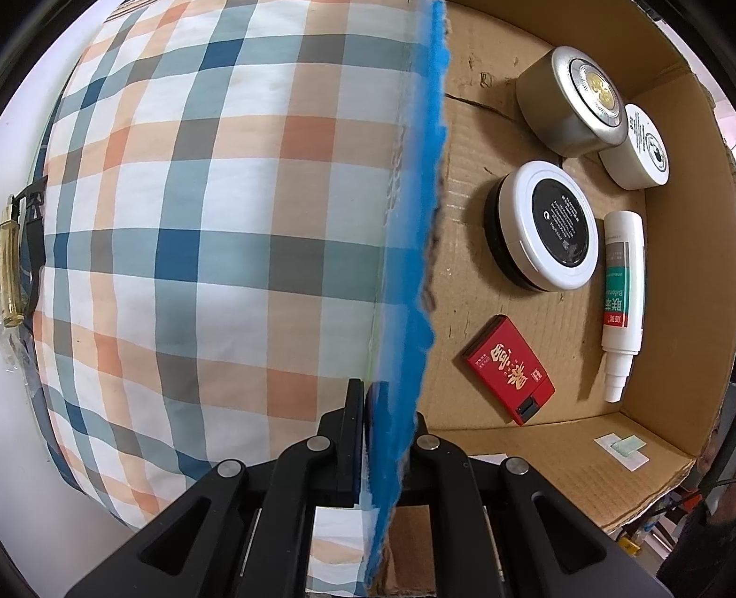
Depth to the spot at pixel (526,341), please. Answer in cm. 16.2 centimeters
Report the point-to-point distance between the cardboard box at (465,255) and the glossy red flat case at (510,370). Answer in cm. 7.2 centimeters
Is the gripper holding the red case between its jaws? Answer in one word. No
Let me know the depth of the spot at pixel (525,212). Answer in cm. 12.4 centimeters
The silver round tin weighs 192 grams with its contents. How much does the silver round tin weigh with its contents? 192 grams
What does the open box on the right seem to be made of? Brown cardboard
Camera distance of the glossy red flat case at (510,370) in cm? 15.0 centimeters
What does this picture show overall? A gripper's black jaws are over the taped edge of an open box holding round containers, a white tube and a small red case, beside a checked cloth.
